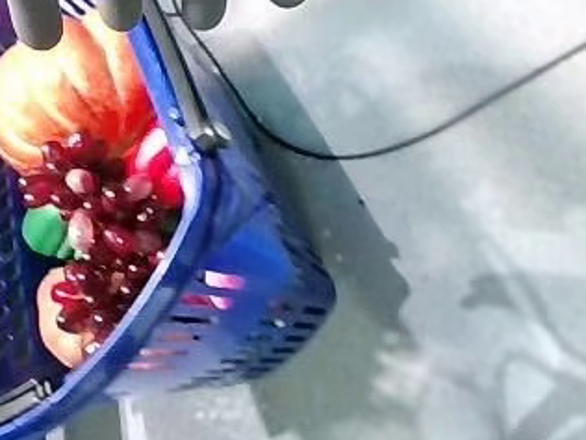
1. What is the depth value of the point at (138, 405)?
71.6 cm
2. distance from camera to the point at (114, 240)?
45.5 cm
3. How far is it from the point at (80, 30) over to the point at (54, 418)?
34.0 cm
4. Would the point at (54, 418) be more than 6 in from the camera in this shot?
yes
